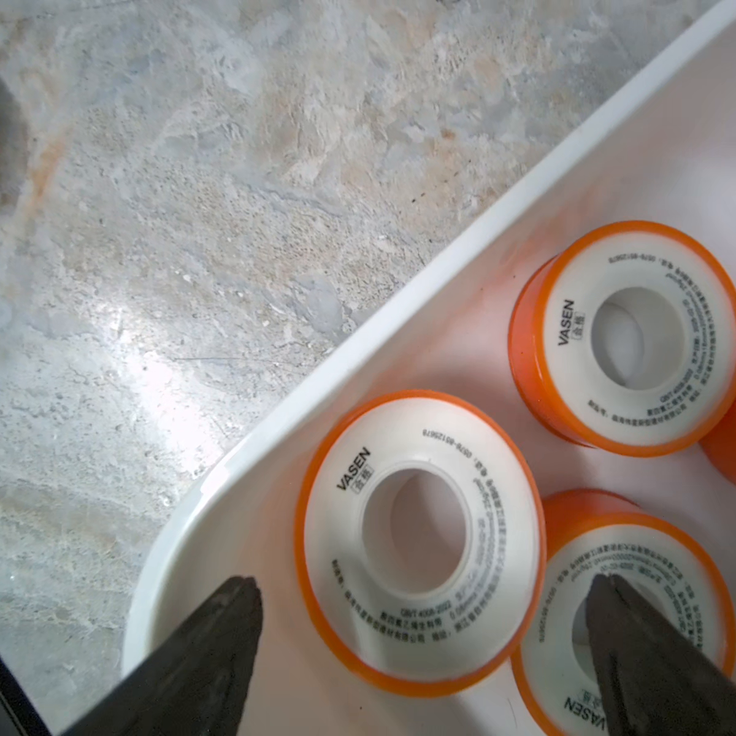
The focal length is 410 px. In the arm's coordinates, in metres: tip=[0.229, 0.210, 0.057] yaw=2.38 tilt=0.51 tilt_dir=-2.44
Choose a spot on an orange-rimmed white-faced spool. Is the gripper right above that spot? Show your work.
Orange-rimmed white-faced spool: at (429, 492)
Going straight down, the gripper lands at: (410, 527)
Offset right in the image ≈ 0.007 m
Offset up in the image ≈ 0.010 m
Image right, in the arm's axes = (cos(yaw), sin(yaw)) = (cos(2.38), sin(2.38)) = (-0.724, 0.690)
Image up, in the arm's axes = (-sin(yaw), cos(yaw)) = (-0.690, -0.724)
Move = offset right × image right + offset up × image up = 0.007 × (-0.724, 0.690) + 0.010 × (-0.690, -0.724) = (-0.012, -0.002) m
New position = tip + move = (0.229, 0.210) + (-0.012, -0.002) = (0.217, 0.208) m
Distance to move = √((-0.012)² + (-0.002)²) = 0.012 m
Lined up (within 0.02 m)? 0.012 < 0.02, so yes
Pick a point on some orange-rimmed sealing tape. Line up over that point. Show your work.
Orange-rimmed sealing tape: at (638, 269)
Going straight down, the gripper lands at: (410, 527)
Offset right in the image ≈ 0.070 m
Offset up in the image ≈ 0.080 m
Image right, in the arm's axes = (cos(yaw), sin(yaw)) = (cos(2.38), sin(2.38)) = (-0.724, 0.690)
Image up, in the arm's axes = (-sin(yaw), cos(yaw)) = (-0.690, -0.724)
Move = offset right × image right + offset up × image up = 0.070 × (-0.724, 0.690) + 0.080 × (-0.690, -0.724) = (-0.106, -0.010) m
New position = tip + move = (0.229, 0.210) + (-0.106, -0.010) = (0.123, 0.200) m
Distance to move = √((-0.106)² + (-0.010)²) = 0.106 m
Lined up before the move (within 0.02 m)? 0.106 ≥ 0.02, so no
